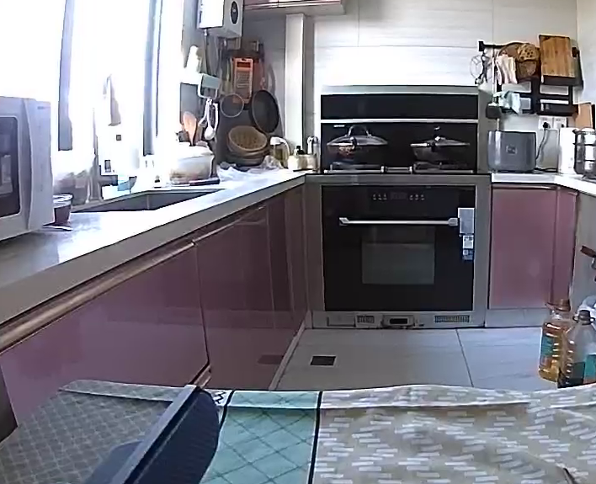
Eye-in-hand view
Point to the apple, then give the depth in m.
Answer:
I can't spot any apple.
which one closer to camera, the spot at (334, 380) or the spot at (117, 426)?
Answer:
The spot at (117, 426)
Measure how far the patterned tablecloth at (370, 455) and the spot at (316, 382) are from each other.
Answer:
Approximately 1.75 m
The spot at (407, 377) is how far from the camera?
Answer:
Approximately 2.06 m
